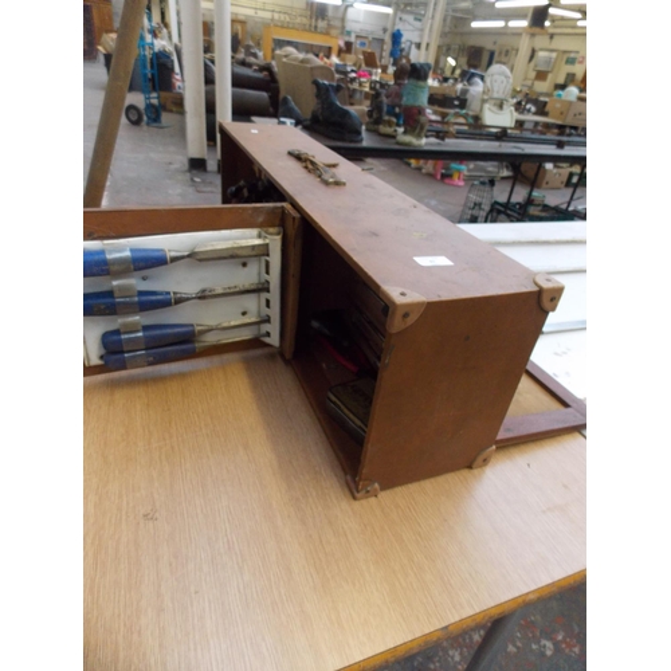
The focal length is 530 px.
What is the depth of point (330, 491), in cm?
60.8
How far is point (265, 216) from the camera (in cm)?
69.5
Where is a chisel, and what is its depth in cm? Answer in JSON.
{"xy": [165, 256], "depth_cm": 64.4}
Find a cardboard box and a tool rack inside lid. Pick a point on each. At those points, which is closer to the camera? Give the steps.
Cardboard box: at (546, 176), depth ≈ 414.0 cm
Tool rack inside lid: at (183, 286), depth ≈ 68.5 cm
Depths: 68.5 < 414.0
Answer: tool rack inside lid
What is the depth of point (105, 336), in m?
0.662
